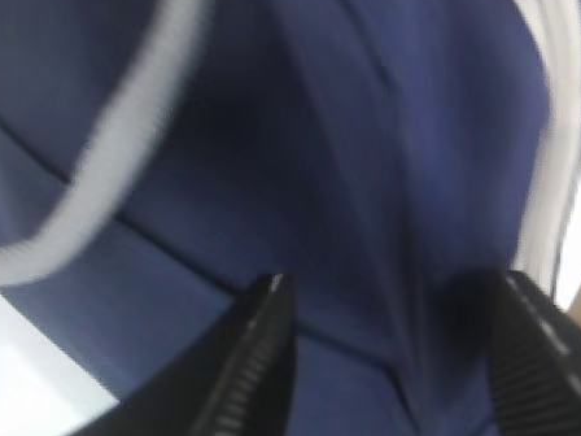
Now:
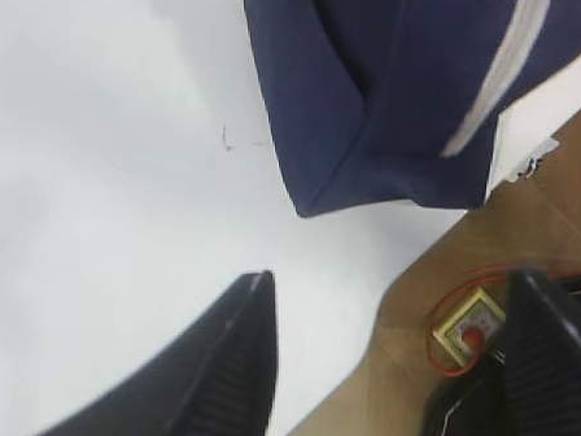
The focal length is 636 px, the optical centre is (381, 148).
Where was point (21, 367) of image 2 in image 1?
out of view
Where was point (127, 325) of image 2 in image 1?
out of view
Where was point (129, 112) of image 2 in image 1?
out of view
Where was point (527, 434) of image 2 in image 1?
on the gripper
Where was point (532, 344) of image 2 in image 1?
on the gripper
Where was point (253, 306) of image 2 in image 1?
on the gripper
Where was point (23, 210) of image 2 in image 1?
out of view
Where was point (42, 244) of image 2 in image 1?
out of view
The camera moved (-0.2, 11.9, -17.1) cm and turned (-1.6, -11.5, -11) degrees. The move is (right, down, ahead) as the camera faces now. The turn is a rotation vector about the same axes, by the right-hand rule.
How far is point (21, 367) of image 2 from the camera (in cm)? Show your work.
Match in image 1: out of view, so can't triangulate
Depth ≈ 41.0 cm
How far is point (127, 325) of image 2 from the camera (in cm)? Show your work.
Match in image 1: out of view, so can't triangulate
Depth ≈ 41.9 cm
